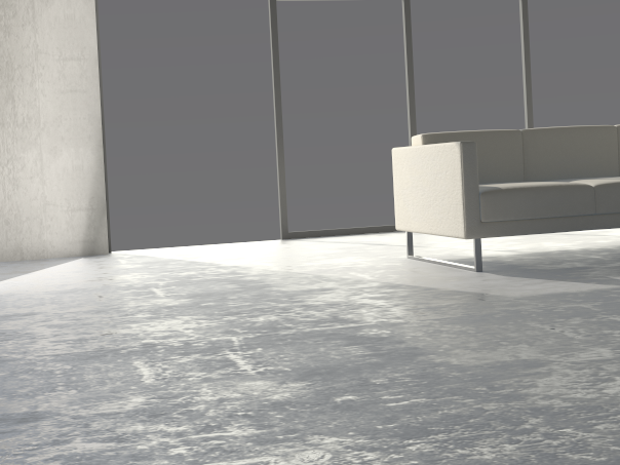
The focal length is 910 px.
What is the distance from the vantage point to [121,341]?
2.82 meters

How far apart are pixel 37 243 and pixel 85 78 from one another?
114 centimetres

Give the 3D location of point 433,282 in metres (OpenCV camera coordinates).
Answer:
(0.51, 0.21, 3.89)

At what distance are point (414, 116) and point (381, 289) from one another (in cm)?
328

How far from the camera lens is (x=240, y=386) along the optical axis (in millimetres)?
2174

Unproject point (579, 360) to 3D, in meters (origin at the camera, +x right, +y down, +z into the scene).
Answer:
(0.66, 0.31, 2.32)

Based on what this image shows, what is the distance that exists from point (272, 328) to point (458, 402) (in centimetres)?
106

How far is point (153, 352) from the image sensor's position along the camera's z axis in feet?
8.60

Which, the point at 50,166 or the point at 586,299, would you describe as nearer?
the point at 586,299

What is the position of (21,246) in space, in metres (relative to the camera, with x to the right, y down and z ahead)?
(-1.89, 0.10, 5.84)

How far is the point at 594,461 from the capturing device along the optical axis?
1.57 metres

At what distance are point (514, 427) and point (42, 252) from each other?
4.64 metres

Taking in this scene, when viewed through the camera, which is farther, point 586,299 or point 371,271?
point 371,271

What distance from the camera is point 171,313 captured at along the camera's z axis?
10.9 ft

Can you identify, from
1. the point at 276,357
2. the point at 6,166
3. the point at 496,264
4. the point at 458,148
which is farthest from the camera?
the point at 6,166

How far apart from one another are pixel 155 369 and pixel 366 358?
0.56 meters

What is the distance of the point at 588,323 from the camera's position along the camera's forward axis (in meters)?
2.82

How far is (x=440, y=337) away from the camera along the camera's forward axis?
269cm

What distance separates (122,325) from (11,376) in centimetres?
75

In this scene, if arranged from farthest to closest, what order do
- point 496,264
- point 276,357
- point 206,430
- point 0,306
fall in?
point 496,264 > point 0,306 > point 276,357 > point 206,430

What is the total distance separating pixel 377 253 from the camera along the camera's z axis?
208 inches

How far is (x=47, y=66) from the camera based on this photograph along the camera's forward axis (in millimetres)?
5825

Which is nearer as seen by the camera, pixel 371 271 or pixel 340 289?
pixel 340 289
